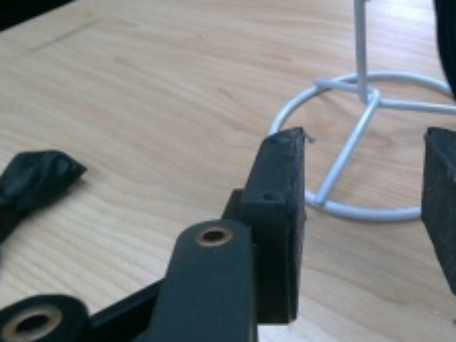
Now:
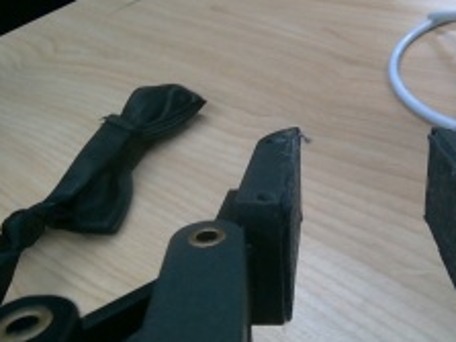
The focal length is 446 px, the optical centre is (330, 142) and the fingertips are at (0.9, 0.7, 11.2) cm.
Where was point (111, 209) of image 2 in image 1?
out of view
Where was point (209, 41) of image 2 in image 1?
[106, 97]
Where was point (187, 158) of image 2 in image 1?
[60, 228]
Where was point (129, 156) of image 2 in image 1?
out of view
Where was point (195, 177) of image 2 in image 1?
[65, 249]
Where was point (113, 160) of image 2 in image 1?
out of view
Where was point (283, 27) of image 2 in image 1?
[180, 85]
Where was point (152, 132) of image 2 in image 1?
[27, 201]
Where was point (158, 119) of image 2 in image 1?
[34, 188]
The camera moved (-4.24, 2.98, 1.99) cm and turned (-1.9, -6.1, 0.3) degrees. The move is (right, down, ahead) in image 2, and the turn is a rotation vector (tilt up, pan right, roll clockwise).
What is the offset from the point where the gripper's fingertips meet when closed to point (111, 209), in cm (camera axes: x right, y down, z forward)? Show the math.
Same point in image 1: out of view, so can't triangulate
Depth ≈ 19.6 cm
Right of the camera = (x - centre x) · depth / focal length = (111 - 330) · 19.6 / 446 = -9.6 cm
Down from the camera = (y - centre y) · depth / focal length = (209 - 142) · 19.6 / 446 = 2.9 cm
From the fingertips = (right, down, depth) - fingertips = (-9.6, 2.9, 19.6) - (0.9, 0.7, 11.2) = (-10.5, 2.2, 8.4) cm
Is that point where the fingertips would close? no
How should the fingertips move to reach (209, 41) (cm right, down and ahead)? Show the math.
Same point in image 1: (106, 97)
Lens distortion: small
With the camera's turn undone = (106, 97) rotated by (1.9, 6.1, -0.3) degrees = (162, 85)
Shift in x = 162 - 209 = -47 px
Pixels from centre = 162 - 330 = -168 px
Depth = (focal length · move right - pixels from centre · move ahead) / shift = (446 · (-4.24) - (-168) · 1.99) / (-47) = (-1891.04 - (-334.32)) / (-47) = -1556.72 / (-47) = 33.1 cm
Right of the camera = (x - centre x) · depth / focal length = (209 - 330) · 33.1 / 446 = -9.0 cm
Down from the camera = (y - centre y) · depth / focal length = (41 - 142) · 33.1 / 446 = -7.5 cm
From the fingertips = (right, down, depth) - fingertips = (-9.0, -7.5, 33.1) - (0.9, 0.7, 11.2) = (-9.9, -8.2, 21.9) cm
Is that point where the fingertips would close? no
